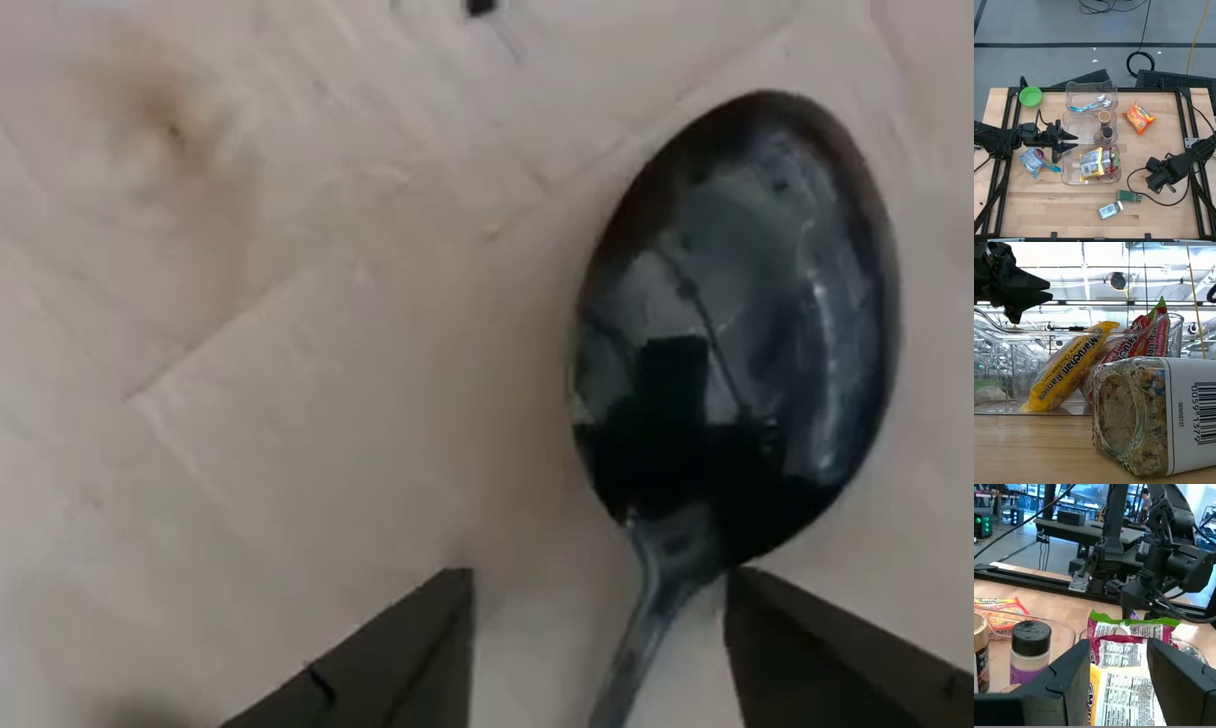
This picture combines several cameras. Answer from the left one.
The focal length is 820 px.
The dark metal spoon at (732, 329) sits 4.0 centimeters from the gripper's fingertips.
